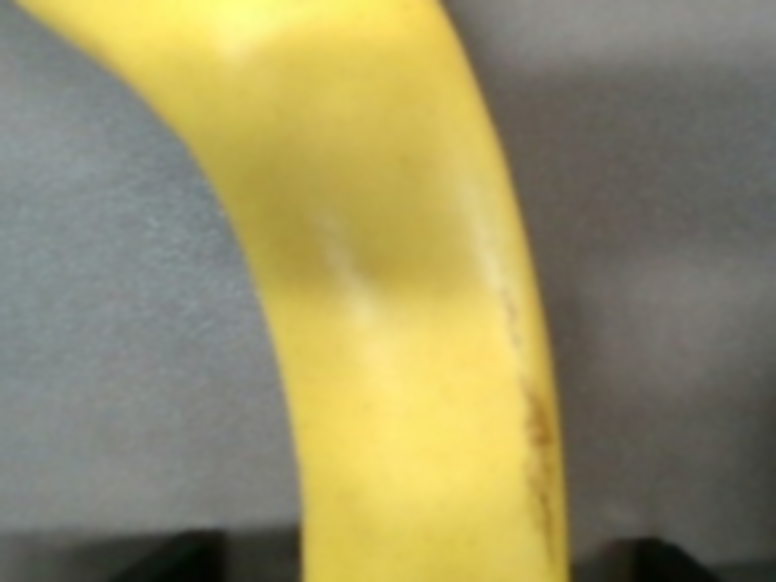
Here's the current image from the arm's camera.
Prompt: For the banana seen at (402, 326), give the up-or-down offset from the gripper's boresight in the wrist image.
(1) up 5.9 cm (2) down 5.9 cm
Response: (1) up 5.9 cm

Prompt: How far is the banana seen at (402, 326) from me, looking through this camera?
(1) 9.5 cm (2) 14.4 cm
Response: (1) 9.5 cm

